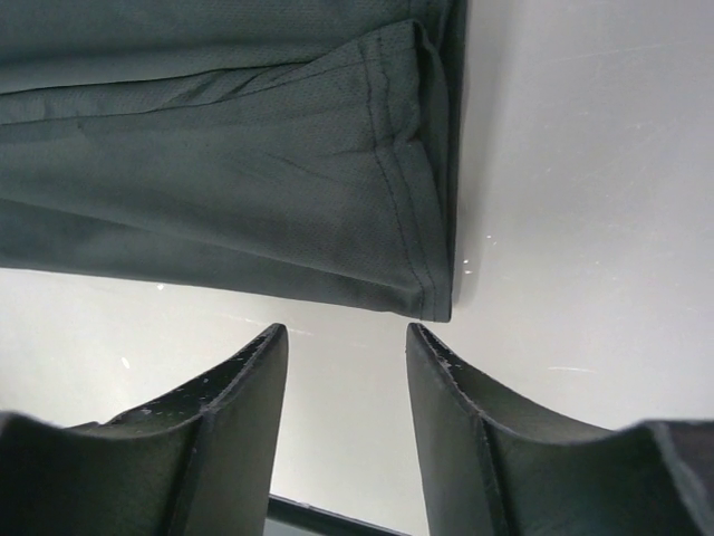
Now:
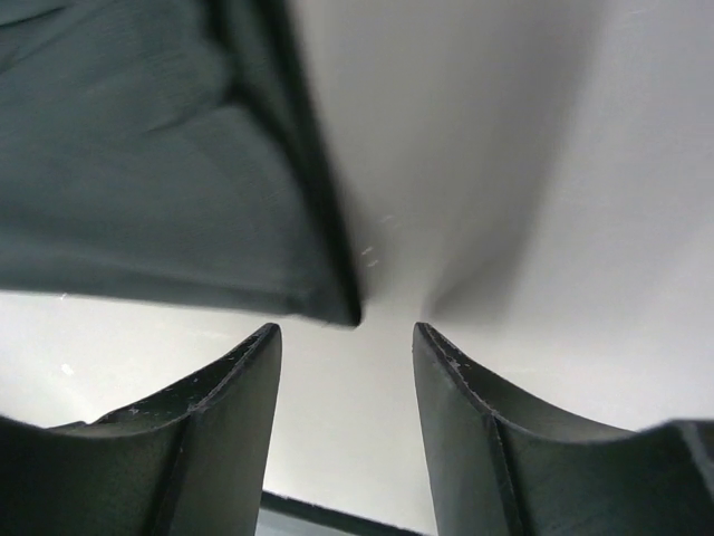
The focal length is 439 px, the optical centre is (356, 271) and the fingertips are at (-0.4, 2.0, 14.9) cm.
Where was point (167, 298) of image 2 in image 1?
[276, 292]
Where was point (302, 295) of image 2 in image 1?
[409, 293]
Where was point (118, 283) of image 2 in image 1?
[233, 274]
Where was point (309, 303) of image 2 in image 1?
[411, 302]
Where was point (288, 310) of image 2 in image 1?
[388, 308]
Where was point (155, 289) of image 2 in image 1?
[265, 284]
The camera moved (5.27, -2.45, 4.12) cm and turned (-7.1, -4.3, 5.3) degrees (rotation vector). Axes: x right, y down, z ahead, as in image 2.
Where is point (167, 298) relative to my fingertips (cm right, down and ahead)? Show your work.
Match in image 1: (276, 292)
Lens distortion: small
Without the rotation = (276, 292) rotated by (7.1, 4.3, -5.3) degrees = (309, 243)
Parallax in x = 309 - 167 = 142 px
Pixels from centre = 309 - 356 = -47 px
Depth = (focal length * move right - pixels from centre * move ahead) / parallax = (439 * 5.27 - (-47) * 4.12) / 142 = (2313.53 - (-193.64)) / 142 = 2507.17 / 142 = 17.7 cm
Right of the camera = (x - centre x) * depth / focal length = (167 - 356) * 17.7 / 439 = -7.6 cm
Down from the camera = (y - centre y) * depth / focal length = (298 - 271) * 17.7 / 439 = 1.1 cm
From the fingertips = (right, down, depth) - fingertips = (-7.6, 1.1, 17.7) - (-0.4, 2.0, 14.9) = (-7.2, -0.9, 2.8) cm
Would closing now pinch that exact spot? no
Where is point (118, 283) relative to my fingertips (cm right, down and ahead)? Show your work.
Match in image 1: (233, 274)
Lens distortion: small
Without the rotation = (233, 274) rotated by (7.1, 4.3, -5.3) degrees = (266, 230)
Parallax in x = 266 - 118 = 148 px
Pixels from centre = 266 - 356 = -90 px
Depth = (focal length * move right - pixels from centre * move ahead) / parallax = (439 * 5.27 - (-90) * 4.12) / 148 = (2313.53 - (-370.8)) / 148 = 2684.33 / 148 = 18.1 cm
Right of the camera = (x - centre x) * depth / focal length = (118 - 356) * 18.1 / 439 = -9.8 cm
Down from the camera = (y - centre y) * depth / focal length = (283 - 271) * 18.1 / 439 = 0.5 cm
From the fingertips = (right, down, depth) - fingertips = (-9.8, 0.5, 18.1) - (-0.4, 2.0, 14.9) = (-9.4, -1.5, 3.2) cm
Would closing now pinch that exact spot? no
